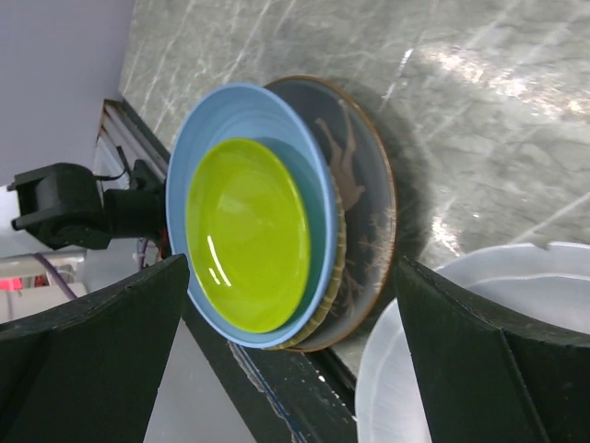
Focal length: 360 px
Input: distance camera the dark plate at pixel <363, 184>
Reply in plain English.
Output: It's about 24.2 centimeters away.
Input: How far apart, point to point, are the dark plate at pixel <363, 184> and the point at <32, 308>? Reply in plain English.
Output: Roughly 65.9 centimeters in a straight line.
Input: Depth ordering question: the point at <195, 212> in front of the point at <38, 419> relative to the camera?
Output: No.
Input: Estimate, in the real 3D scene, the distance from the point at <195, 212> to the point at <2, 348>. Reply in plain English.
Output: About 27.4 centimeters.
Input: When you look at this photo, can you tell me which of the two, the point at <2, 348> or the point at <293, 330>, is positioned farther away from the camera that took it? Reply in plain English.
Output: The point at <293, 330> is farther.
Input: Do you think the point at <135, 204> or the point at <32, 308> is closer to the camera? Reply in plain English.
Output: Closer: the point at <135, 204>
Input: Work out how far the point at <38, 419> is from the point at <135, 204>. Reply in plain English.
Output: That's roughly 39.9 centimeters.
